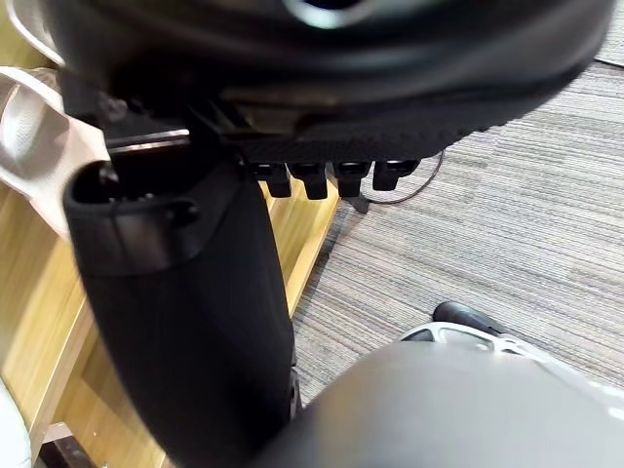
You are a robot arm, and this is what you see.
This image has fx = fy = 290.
Is the spot at pixel (587,87) nearer the camera than the spot at pixel (275,285) is? (yes/no)
no
What's the camera's distance to the spot at pixel (586,434)?
The spot at pixel (586,434) sits about 97mm away.
If I'm looking through this camera, how far away is the spot at pixel (70,88)?
I'd say 48mm.
Which of the spot at pixel (141,247) and the spot at pixel (448,255) is the camera farther from?
The spot at pixel (448,255), by depth.
What depth does the camera see the spot at pixel (393,196) at?
It's roughly 601mm from the lens.
Now find how far the spot at pixel (448,255) is from the spot at pixel (393,196).
Estimated: 160mm.
